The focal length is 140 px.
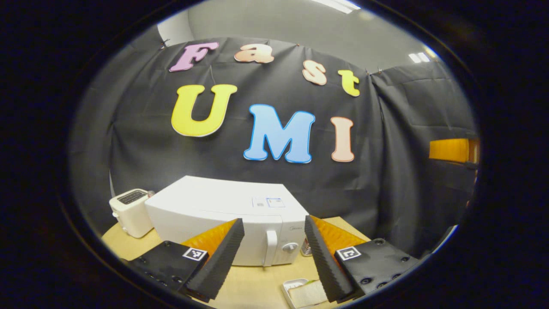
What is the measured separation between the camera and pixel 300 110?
72.0 centimetres

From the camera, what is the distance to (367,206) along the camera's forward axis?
0.734 metres

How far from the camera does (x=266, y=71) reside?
25.76 inches

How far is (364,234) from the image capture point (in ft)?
2.273

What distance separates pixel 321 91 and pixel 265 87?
1.134 ft

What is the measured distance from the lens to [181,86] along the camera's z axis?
539mm

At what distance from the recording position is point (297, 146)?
72.7cm

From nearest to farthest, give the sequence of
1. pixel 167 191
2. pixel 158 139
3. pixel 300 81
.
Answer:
pixel 167 191 < pixel 158 139 < pixel 300 81

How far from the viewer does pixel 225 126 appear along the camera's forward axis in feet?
2.085

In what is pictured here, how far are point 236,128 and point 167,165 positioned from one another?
427mm

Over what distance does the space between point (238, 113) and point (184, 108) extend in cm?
30.0

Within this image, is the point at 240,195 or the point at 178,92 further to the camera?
the point at 178,92

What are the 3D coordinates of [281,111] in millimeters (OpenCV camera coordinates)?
(35, -280, 699)

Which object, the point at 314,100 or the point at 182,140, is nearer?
the point at 182,140

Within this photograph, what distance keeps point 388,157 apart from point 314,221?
0.947 m

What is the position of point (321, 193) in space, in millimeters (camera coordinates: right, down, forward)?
(271, 236, 743)

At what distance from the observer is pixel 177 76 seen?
0.521 m

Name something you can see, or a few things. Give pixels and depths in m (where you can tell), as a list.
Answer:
- white box-shaped microwave oven (223, 214): 0.269 m
- pale wooden table (257, 287)
- small white toaster (130, 212)
